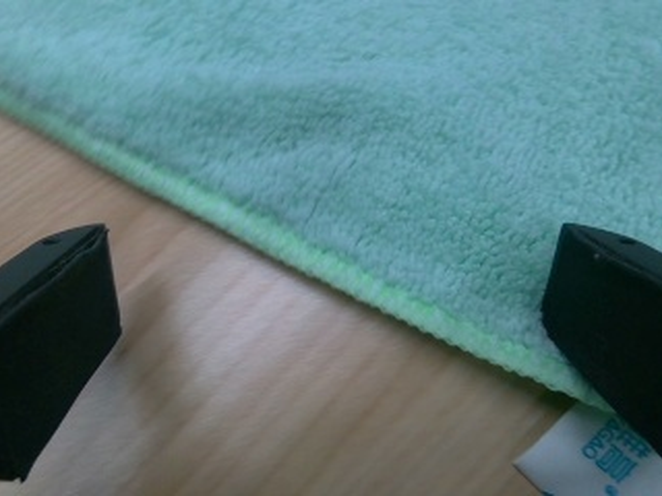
What's the camera's distance to the white care label at pixel x=590, y=461? -> 8.8 cm from the camera.
depth from camera for the surface at x=228, y=385 -> About 9.5 cm from the camera.
How far is the cloth at pixel x=360, y=135 away from the white care label at pixel x=590, y=461? -> It's about 7.9 cm.
Estimate how far from the lens the surface at x=588, y=205 is. -> Roughly 9.6 cm.
Quick one: depth of the cloth at pixel x=360, y=135? -> 10.0 cm, roughly.
